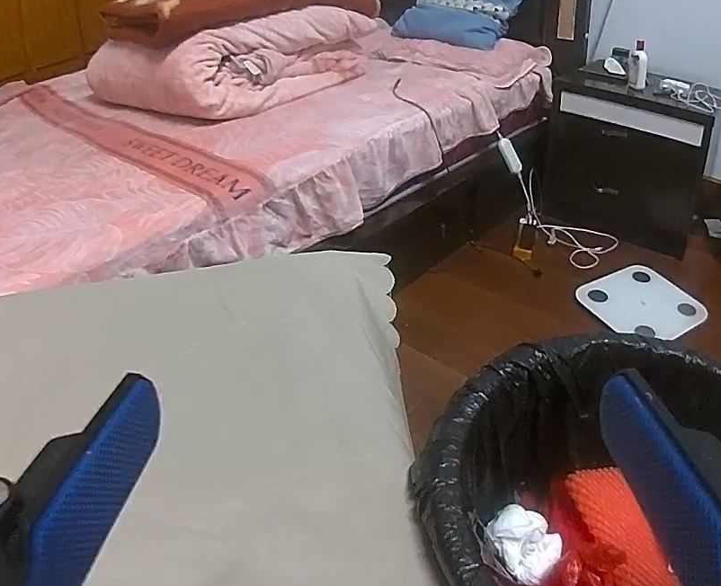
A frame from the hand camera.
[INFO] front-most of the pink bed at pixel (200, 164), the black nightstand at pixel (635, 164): The pink bed.
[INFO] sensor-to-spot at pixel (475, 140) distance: 146.5 centimetres.
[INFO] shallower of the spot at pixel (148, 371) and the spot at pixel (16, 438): The spot at pixel (16, 438).
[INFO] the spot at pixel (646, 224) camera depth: 149.2 centimetres.
